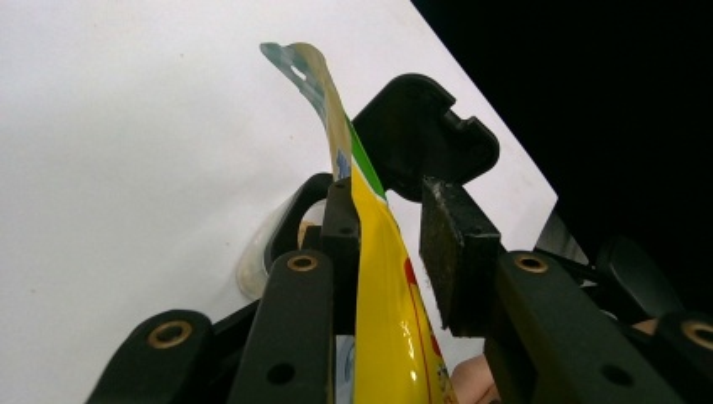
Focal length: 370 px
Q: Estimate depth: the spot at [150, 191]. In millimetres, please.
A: approximately 246 mm
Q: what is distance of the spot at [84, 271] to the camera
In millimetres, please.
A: approximately 214 mm
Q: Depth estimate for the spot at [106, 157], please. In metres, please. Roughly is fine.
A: approximately 0.24 m
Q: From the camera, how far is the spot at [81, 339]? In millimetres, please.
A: approximately 204 mm
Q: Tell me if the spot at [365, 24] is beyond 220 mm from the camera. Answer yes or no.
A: yes
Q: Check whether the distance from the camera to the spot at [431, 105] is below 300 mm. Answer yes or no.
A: yes
